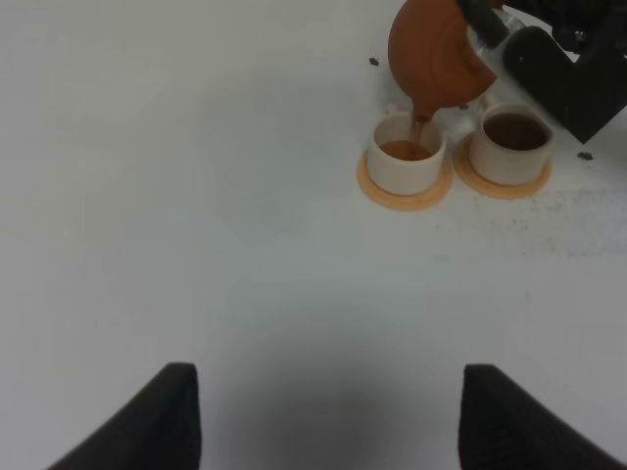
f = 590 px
- What's the camera's distance to the spot at pixel (446, 48) (centimeters)? Round it.
- 35 cm.
- From this vantage point, how far off is the spot at pixel (601, 433) (centimeters)? Round it.
- That's 34 cm.
- Determine whether the brown teapot is located at a distance greater than 60 cm from the camera. (Y/N)
- N
